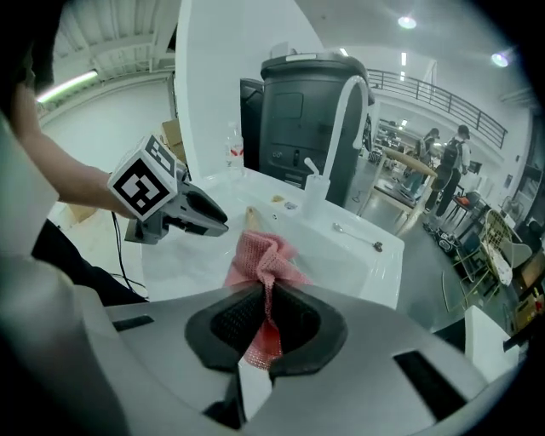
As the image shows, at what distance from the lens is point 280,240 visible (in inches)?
4.46

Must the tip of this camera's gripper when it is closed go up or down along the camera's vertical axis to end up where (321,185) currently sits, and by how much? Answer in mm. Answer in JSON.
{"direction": "up", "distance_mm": 125}

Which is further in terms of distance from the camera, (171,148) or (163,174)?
(171,148)

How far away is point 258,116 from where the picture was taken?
81.2cm

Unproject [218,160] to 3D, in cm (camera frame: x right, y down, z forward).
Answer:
(-24.5, -25.7, 54.7)

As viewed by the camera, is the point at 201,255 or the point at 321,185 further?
the point at 201,255

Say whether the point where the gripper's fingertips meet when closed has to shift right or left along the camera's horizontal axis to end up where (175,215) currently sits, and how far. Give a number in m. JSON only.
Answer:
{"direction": "left", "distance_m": 0.119}

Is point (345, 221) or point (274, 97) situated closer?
point (345, 221)

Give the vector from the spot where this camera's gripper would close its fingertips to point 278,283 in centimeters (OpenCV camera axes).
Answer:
(1.3, 0.1, -1.1)

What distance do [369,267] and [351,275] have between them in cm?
5.5

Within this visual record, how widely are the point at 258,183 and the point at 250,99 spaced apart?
2.510ft

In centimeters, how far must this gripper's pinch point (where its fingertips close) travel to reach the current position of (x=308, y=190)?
26.0

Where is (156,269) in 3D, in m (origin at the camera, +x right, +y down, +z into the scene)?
(-0.363, 0.171, 0.308)

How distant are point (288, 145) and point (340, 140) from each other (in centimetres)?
26.2

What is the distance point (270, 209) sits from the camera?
429 millimetres

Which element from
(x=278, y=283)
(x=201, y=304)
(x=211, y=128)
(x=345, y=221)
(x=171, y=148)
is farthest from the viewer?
(x=171, y=148)

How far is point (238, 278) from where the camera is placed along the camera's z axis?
10.6 cm

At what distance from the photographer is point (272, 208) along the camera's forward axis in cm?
42.3

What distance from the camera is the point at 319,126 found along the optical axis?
0.502 meters

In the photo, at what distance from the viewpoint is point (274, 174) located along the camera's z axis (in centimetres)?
75.9

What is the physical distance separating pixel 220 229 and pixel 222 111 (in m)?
0.539

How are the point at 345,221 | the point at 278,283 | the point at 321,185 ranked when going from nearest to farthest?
the point at 278,283, the point at 321,185, the point at 345,221

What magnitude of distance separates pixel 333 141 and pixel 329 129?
38.6cm

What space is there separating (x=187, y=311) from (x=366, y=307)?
0.312 feet

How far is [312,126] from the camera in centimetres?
51.8

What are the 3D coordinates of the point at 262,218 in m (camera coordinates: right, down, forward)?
(-0.031, 0.010, 0.474)

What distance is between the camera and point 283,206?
1.333 ft
